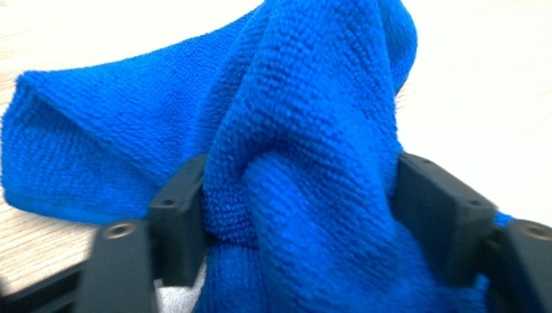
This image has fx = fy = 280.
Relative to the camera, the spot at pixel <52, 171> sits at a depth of 8.9 cm.
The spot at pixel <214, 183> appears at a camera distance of 7.6 cm.
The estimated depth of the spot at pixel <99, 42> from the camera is 15.1 cm.
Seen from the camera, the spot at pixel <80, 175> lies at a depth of 9.1 cm.
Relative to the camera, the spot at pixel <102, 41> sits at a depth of 15.1 cm.
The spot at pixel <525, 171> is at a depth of 11.5 cm.
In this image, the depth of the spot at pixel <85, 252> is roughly 10.0 cm.
